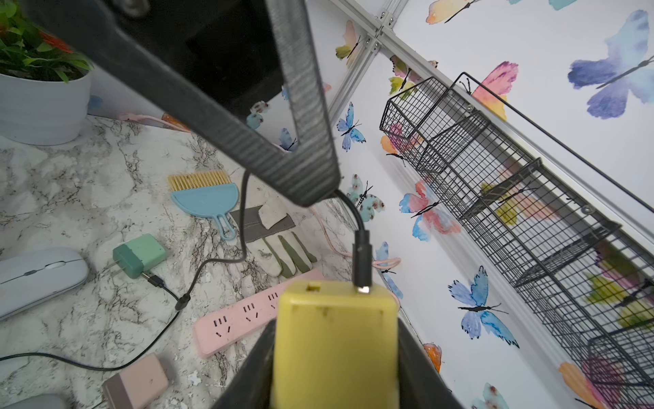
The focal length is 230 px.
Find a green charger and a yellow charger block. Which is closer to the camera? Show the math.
Green charger: pixel (139, 254), depth ~ 31.0 cm
Yellow charger block: pixel (335, 364), depth ~ 7.1 cm
Compare the depths: 7.1 < 31.0
Answer: yellow charger block
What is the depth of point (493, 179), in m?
0.44
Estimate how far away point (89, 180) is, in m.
0.36
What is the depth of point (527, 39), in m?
0.41
